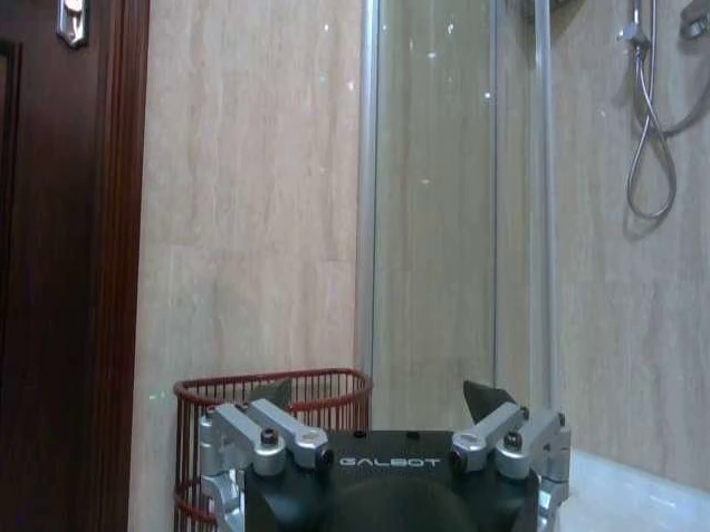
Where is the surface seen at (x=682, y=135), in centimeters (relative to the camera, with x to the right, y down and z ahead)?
(100.3, -30.0, 109.3)

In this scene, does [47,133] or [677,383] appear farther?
[677,383]

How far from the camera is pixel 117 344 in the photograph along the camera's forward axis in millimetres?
659

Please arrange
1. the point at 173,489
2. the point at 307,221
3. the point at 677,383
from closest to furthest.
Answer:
the point at 173,489, the point at 307,221, the point at 677,383

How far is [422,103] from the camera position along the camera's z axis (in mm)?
870

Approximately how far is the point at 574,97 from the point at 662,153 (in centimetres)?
33.6

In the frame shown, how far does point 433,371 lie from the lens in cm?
79.4

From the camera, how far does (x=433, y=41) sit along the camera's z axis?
85.3 cm

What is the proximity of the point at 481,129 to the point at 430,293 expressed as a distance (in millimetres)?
281

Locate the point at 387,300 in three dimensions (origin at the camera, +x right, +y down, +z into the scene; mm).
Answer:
(82, 65, 908)

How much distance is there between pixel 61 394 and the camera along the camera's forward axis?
68.3 centimetres

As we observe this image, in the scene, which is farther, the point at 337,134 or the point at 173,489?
the point at 337,134

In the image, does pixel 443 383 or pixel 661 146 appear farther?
pixel 661 146

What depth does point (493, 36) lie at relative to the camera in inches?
28.22

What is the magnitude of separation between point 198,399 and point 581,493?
1019 mm

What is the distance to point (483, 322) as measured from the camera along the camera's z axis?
69.6 centimetres

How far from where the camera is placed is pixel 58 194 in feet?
2.27

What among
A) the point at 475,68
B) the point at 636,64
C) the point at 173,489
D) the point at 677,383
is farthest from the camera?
the point at 636,64

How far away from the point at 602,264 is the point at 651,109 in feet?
1.31

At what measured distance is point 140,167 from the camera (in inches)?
26.23

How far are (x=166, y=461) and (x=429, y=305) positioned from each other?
1.895ft

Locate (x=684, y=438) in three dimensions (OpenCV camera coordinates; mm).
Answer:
(972, 382, 1046)

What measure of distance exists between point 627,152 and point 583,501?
0.86 metres
